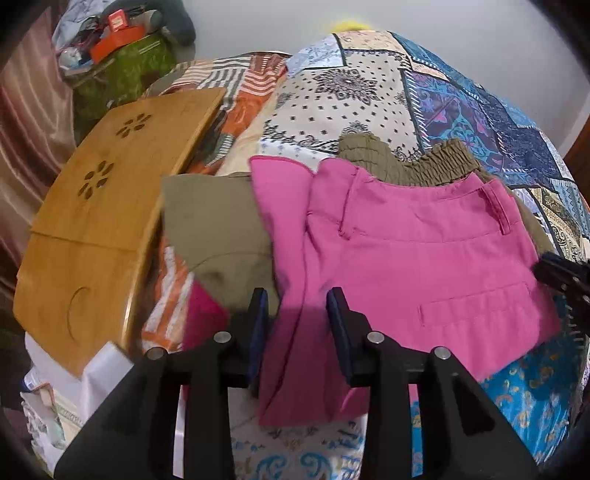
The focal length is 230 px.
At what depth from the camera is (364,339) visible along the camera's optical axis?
0.250ft

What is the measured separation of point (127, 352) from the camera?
0.145 meters

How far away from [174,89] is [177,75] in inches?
4.51

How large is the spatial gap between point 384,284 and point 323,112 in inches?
8.68

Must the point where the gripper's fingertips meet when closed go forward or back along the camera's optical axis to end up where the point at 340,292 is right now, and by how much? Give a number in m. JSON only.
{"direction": "back", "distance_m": 0.025}

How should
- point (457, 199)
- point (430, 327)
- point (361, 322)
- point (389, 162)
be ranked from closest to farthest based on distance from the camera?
point (361, 322)
point (430, 327)
point (457, 199)
point (389, 162)

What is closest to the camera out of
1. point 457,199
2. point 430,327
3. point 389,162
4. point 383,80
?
point 430,327

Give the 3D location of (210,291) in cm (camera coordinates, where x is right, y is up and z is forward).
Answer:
(-4.4, -2.8, 11.0)

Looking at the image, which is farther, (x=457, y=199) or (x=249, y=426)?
(x=457, y=199)

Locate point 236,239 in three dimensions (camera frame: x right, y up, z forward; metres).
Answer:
(-0.032, 0.000, 0.121)

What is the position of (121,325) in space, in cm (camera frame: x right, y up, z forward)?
(-16.3, -8.1, 15.3)

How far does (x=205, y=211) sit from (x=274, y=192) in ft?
0.142

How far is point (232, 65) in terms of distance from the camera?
0.483m

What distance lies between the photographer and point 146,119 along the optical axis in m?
0.302

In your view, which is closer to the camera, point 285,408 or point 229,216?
point 285,408

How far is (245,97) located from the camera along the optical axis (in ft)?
1.455

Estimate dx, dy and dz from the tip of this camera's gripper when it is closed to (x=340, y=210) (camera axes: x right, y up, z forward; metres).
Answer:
(0.029, 0.052, 0.010)

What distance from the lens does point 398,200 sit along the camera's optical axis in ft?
0.516

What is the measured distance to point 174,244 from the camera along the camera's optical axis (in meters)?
0.113

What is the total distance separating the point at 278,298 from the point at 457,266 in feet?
0.406

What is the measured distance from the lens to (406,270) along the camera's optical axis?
129 mm

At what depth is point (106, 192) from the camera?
0.222 m

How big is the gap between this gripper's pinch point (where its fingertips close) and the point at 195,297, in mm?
69

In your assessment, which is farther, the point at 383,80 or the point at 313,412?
the point at 383,80

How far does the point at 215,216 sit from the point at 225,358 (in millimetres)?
81

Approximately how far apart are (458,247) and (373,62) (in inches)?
13.67

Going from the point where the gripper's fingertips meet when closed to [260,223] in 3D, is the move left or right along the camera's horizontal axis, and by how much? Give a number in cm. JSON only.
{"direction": "left", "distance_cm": 2.0}
